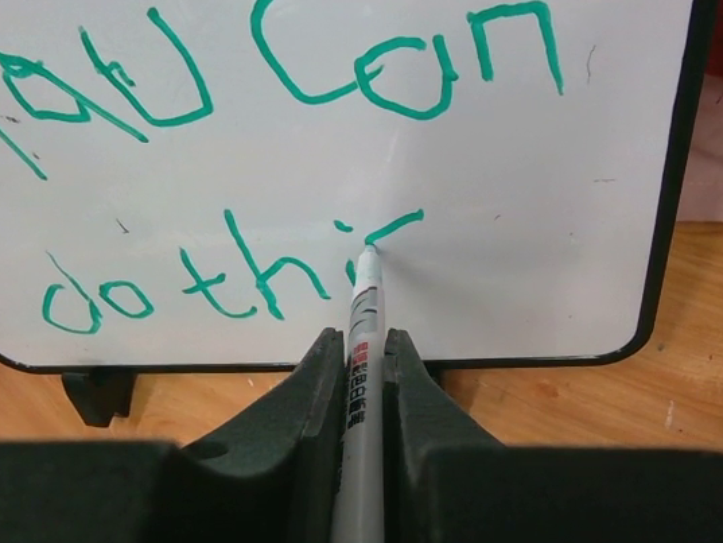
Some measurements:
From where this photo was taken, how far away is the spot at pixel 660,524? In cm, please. 3.0
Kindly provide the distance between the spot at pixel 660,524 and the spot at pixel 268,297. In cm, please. 21.3
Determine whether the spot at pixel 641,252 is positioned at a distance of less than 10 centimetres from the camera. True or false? False
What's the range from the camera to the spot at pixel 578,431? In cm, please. 24.5
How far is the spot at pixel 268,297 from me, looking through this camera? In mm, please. 237
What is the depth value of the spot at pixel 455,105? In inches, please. 6.7
